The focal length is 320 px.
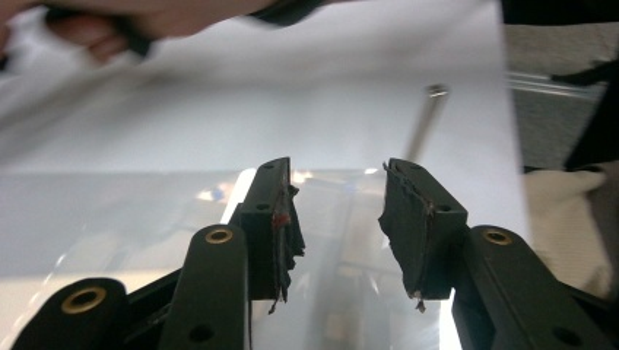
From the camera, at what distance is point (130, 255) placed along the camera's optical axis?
153 millimetres

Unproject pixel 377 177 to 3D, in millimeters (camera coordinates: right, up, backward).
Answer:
(37, -1, -173)

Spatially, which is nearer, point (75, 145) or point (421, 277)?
point (421, 277)

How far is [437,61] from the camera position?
0.229m

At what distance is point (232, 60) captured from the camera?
24.3 cm

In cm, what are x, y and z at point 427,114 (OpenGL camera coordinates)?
(7.3, 3.8, -19.8)

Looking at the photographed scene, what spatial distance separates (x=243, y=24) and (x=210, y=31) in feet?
0.092

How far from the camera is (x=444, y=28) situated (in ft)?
0.833

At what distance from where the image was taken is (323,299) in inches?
5.40

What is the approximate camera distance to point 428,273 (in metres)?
0.077

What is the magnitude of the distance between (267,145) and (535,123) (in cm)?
92.3

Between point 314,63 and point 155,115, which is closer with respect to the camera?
point 155,115

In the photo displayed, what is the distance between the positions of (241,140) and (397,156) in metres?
0.093

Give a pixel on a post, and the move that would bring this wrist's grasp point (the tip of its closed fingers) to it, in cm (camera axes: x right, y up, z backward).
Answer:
[431, 121], offset (6.5, 4.0, -8.1)

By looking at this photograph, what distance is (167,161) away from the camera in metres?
0.187

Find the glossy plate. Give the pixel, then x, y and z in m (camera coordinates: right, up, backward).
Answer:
(145, 212), at (-0.087, -0.020, -0.167)

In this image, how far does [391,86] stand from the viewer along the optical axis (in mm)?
215

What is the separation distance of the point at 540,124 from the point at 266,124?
922 mm

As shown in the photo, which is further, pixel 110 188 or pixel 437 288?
pixel 110 188
